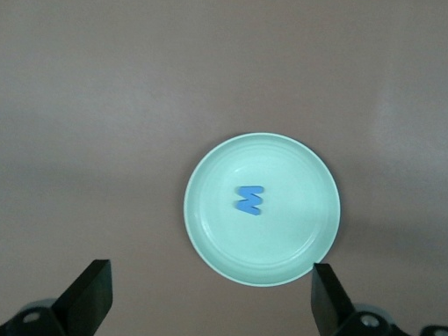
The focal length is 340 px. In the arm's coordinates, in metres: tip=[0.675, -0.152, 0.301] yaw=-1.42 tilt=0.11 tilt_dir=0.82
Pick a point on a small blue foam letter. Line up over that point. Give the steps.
Small blue foam letter: at (247, 204)
Spot straight below the gripper: (242, 197)
Gap right in the image: about 0.007 m
Gap up in the image: about -0.009 m
Image right, in the arm's axes = (cos(yaw), sin(yaw)) = (cos(-1.42), sin(-1.42)) = (0.150, -0.989)
Image up, in the arm's axes = (-sin(yaw), cos(yaw)) = (0.989, 0.150)
Move = gap right * image right + gap up * image up = 0.007 * (0.150, -0.989) + (-0.009) * (0.989, 0.150) = (-0.008, -0.008) m
New position = tip + move = (0.675, -0.152) + (-0.008, -0.008) = (0.667, -0.160) m
Length of the move = sqrt((-0.008)^2 + (-0.008)^2) = 0.011 m
Lined up to begin with (within 0.02 m)? 0.011 < 0.02, so yes
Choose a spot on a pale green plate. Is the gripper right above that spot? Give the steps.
Pale green plate: at (259, 238)
Spot straight below the gripper: (242, 197)
Gap right in the image: about 0.023 m
Gap up in the image: about -0.057 m
Image right, in the arm's axes = (cos(yaw), sin(yaw)) = (cos(-1.42), sin(-1.42)) = (0.150, -0.989)
Image up, in the arm's axes = (-sin(yaw), cos(yaw)) = (0.989, 0.150)
Move = gap right * image right + gap up * image up = 0.023 * (0.150, -0.989) + (-0.057) * (0.989, 0.150) = (-0.053, -0.031) m
New position = tip + move = (0.675, -0.152) + (-0.053, -0.031) = (0.622, -0.183) m
Length of the move = sqrt((-0.053)^2 + (-0.031)^2) = 0.061 m
Lined up (within 0.02 m)? 0.061 >= 0.02, so no
